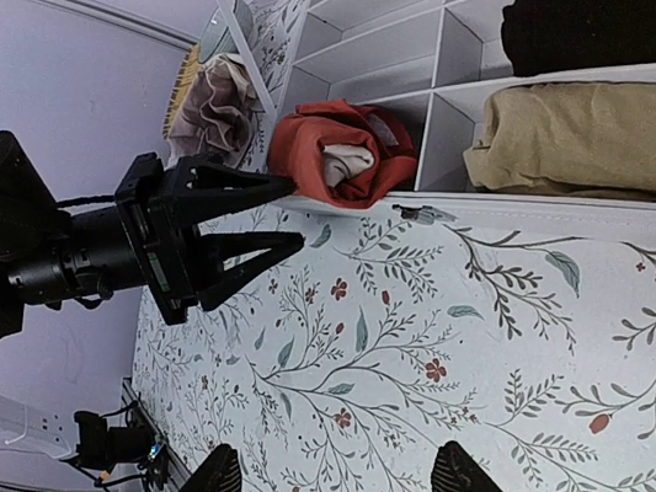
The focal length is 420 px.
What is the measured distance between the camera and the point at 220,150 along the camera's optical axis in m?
0.508

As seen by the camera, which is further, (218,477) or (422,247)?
(422,247)

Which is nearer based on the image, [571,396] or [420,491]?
[571,396]

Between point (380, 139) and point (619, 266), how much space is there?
0.145 metres

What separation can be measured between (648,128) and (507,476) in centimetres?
17.7

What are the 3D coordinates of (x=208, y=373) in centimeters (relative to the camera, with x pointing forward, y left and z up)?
(46.3, 14.0, -14.9)

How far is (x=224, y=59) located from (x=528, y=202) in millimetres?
425

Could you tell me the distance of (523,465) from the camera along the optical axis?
0.177 meters

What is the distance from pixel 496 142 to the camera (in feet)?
0.549

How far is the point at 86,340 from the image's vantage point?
737 millimetres

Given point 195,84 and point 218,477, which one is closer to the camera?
point 218,477

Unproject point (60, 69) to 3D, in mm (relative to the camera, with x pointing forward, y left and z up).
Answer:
(665, 530, 350)

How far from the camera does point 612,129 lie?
13.1cm

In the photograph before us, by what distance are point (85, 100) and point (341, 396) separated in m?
0.758

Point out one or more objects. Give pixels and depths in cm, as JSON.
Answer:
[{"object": "black cloth", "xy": [606, 11], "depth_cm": 12.5}, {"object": "tan cloth", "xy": [587, 140], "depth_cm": 13.8}, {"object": "underwear", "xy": [341, 153], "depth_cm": 22.5}]

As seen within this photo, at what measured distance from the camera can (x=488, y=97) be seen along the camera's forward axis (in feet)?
0.602

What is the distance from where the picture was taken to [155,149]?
0.806 meters

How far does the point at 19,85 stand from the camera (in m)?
0.616
